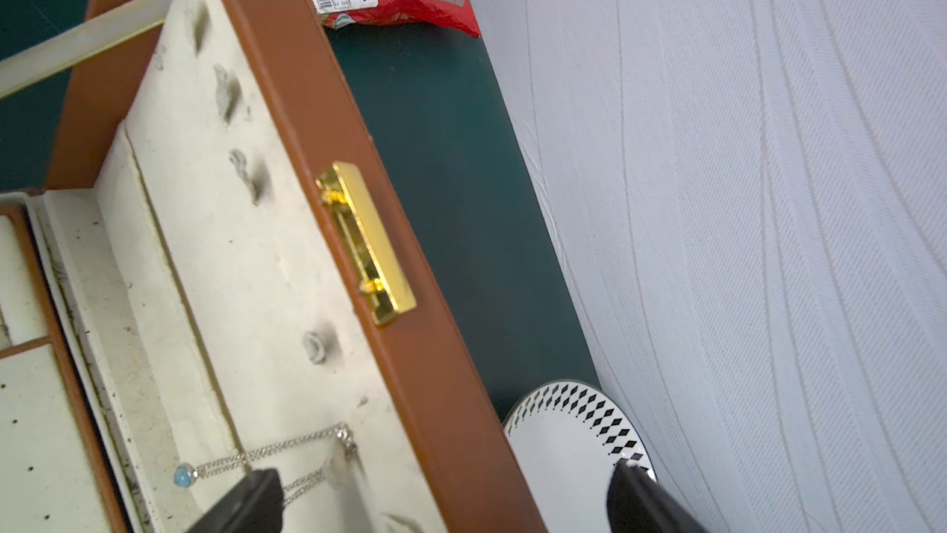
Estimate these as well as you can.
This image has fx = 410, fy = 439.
Q1. Compute the distance along the gripper's forward axis from the finger tips to the gold clasp at [384, 284].
A1. Around 14 millimetres to go.

Q2. How far is the patterned plate at [572, 435] displaced sideways from the gripper fingers?
A2. Something like 127 millimetres to the right.

Q3. Vertical offset of the gold clasp at [384, 284] w.r.t. gripper axis, end-effector frame.
A3. Target offset 45 millimetres up.

